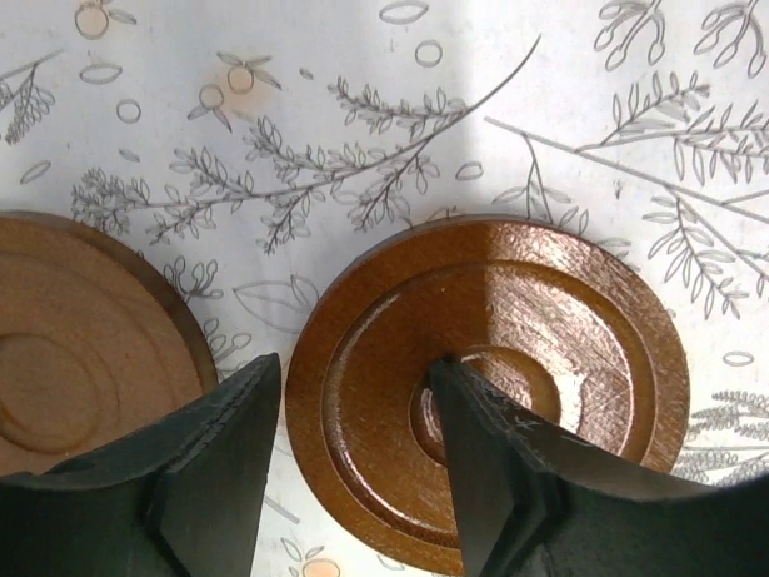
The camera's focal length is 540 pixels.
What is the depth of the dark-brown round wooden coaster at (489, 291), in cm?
14.6
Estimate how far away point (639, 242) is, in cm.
14.1
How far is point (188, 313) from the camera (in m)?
0.15
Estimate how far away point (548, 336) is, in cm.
14.2
